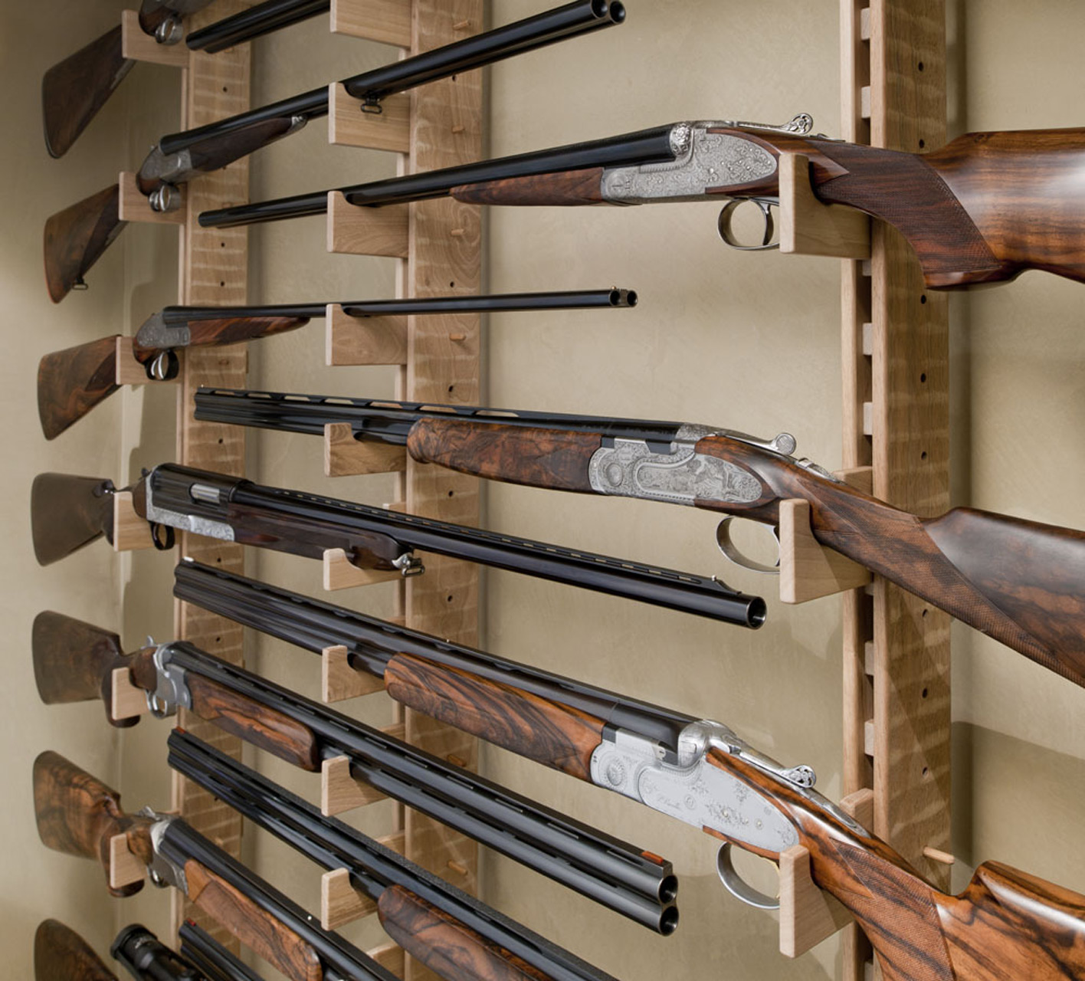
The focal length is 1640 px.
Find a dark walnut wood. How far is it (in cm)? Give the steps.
Location: (497, 713)
Edges: (384, 670), (592, 750)
Apparent size = sqrt((592 - 384)^2 + (750 - 670)^2) = 223 px
Physical size: about 19.9 cm
Distance from the camera = focal length * physical size / apparent size = 1640 * 19.9 / 223 = 146.3 cm
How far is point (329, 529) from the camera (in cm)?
169.2
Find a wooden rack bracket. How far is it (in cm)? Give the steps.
Location: (806, 897)
Edges: (787, 955), (860, 790)
Apparent size = sqrt((860 - 787)^2 + (955 - 790)^2) = 180 px
Physical size: about 13.6 cm
Distance from the camera = focal length * physical size / apparent size = 1640 * 13.6 / 180 = 123.9 cm
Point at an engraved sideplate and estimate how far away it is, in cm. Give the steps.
Location: (691, 793)
Edges: (591, 754), (798, 839)
Apparent size = sqrt((798 - 591)^2 + (839 - 754)^2) = 224 px
Physical size: about 17.7 cm
Distance from the camera = focal length * physical size / apparent size = 1640 * 17.7 / 224 = 129.6 cm
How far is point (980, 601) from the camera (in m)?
1.15
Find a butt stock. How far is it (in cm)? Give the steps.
Location: (85, 815)
Edges: (34, 769), (142, 884)
Apparent size = sqrt((142 - 34)^2 + (884 - 769)^2) = 158 px
Physical size: about 21.3 cm
Distance from the camera = focal length * physical size / apparent size = 1640 * 21.3 / 158 = 221.1 cm
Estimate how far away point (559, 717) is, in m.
1.41
